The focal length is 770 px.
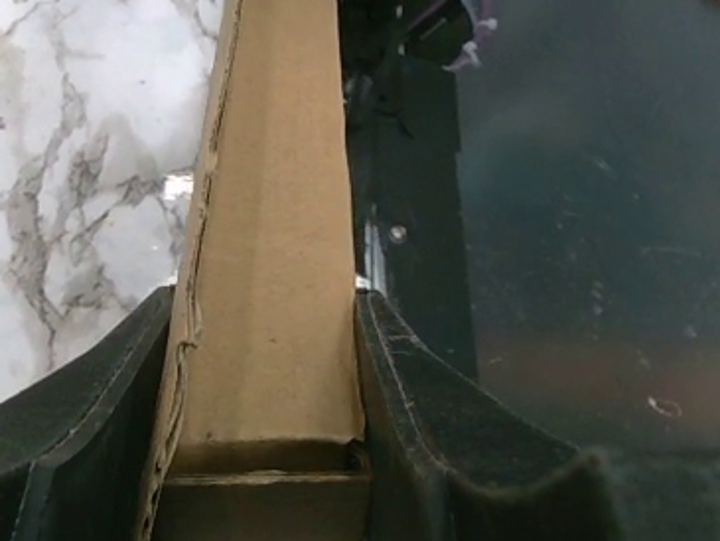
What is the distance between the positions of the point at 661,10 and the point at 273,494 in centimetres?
68.6

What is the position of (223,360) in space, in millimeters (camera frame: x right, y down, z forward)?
(-21, 14, 121)

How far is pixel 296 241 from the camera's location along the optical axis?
14.2cm

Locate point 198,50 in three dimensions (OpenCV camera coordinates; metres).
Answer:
(-0.095, -0.128, 0.438)

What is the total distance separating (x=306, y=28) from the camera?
0.650ft

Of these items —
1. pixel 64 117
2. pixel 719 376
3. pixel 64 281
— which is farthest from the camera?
pixel 719 376

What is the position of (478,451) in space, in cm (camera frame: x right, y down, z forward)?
(1.1, 1.7, 7.7)

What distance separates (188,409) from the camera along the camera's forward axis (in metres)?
0.115

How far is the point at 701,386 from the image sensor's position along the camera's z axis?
1.679ft

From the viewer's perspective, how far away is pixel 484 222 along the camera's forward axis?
1.586ft

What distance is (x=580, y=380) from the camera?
1.535 ft

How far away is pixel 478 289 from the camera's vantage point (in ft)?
1.509

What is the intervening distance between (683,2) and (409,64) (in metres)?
0.342

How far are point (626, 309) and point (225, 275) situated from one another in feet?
1.388

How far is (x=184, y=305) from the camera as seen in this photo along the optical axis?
12.6cm

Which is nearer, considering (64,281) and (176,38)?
(64,281)

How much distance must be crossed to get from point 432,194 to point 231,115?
1.035 ft

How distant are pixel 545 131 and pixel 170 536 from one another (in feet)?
1.558

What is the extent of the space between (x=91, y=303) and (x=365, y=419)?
27.1 centimetres

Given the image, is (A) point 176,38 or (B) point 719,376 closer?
(A) point 176,38

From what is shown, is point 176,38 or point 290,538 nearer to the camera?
point 290,538

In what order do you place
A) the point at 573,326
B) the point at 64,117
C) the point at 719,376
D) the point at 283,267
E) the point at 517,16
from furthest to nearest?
the point at 517,16
the point at 719,376
the point at 573,326
the point at 64,117
the point at 283,267

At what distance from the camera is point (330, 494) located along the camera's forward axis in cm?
11.4
